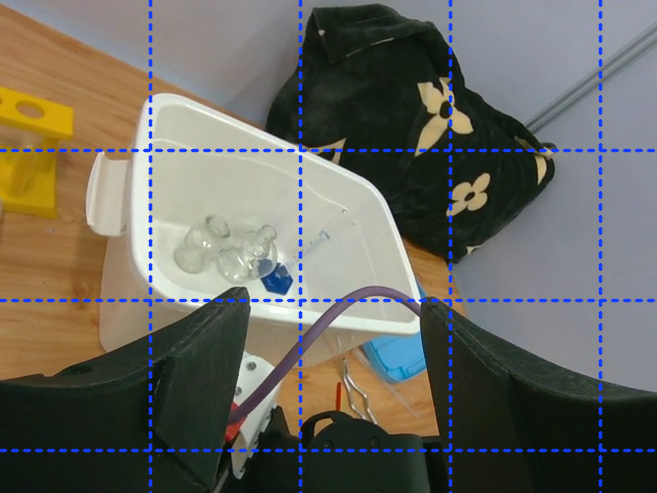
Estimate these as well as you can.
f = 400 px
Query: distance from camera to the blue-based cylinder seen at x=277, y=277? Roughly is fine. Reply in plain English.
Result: It's roughly 581 mm from the lens.
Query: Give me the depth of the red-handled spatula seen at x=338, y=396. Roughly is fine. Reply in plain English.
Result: Roughly 555 mm.
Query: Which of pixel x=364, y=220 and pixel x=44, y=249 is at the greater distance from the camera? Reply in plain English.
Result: It's pixel x=364, y=220.
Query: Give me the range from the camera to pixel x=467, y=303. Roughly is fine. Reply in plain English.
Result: The camera is 1034 mm from pixel x=467, y=303.
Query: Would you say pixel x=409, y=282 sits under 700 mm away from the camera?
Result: yes
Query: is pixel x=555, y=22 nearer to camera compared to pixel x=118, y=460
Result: no
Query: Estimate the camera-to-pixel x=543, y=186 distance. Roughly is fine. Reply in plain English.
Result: 904 mm, roughly.
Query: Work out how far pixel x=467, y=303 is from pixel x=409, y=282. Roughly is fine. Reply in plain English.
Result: That's roughly 607 mm.
